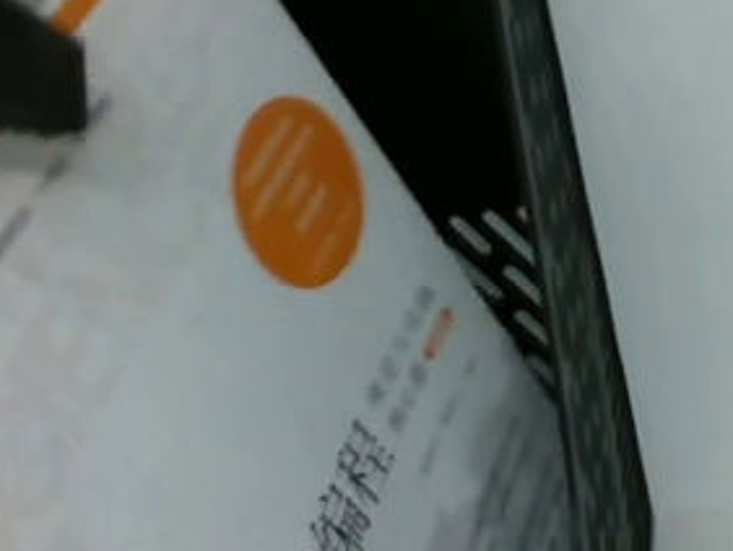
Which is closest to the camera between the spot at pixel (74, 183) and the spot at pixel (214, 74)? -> the spot at pixel (74, 183)
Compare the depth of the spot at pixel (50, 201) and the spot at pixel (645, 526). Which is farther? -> the spot at pixel (645, 526)
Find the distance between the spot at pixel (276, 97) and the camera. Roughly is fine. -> 39 centimetres
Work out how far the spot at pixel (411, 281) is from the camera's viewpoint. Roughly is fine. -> 44 centimetres
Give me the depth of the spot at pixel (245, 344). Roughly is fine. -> 35 centimetres
